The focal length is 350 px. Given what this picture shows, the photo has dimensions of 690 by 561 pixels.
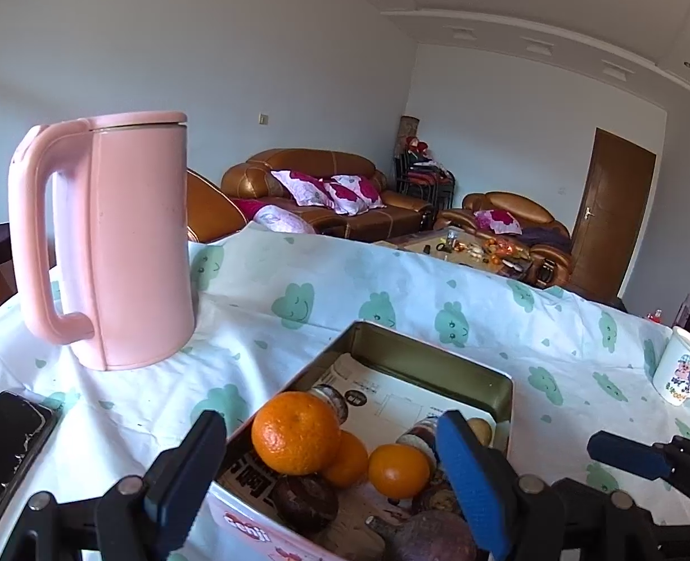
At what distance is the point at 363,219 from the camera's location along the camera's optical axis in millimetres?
2684

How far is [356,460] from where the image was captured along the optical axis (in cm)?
17.9

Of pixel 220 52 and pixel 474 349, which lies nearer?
pixel 474 349

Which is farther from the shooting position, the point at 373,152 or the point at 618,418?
the point at 373,152

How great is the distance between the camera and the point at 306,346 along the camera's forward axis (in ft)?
1.054

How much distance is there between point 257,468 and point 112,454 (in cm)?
9.7

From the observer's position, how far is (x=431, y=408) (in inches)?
10.50

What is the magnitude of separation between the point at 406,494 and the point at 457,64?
4973mm

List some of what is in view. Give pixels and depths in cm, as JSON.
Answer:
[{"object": "large orange", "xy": [295, 434], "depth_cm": 15.6}, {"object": "tall pink kettle", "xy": [126, 239], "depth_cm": 22.4}]

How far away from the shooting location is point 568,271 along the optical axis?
9.524 ft

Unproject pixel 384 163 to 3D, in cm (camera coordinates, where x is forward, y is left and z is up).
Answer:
(427.2, -51.3, 152.5)

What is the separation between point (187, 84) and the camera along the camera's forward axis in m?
1.941

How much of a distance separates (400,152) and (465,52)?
1.781m

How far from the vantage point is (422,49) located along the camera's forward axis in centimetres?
397.0

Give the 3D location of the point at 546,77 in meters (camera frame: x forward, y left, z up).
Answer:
(3.232, -2.526, 2.643)

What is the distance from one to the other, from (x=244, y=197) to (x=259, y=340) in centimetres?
229.7

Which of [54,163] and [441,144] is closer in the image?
[54,163]

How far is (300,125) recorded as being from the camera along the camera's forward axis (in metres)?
2.976
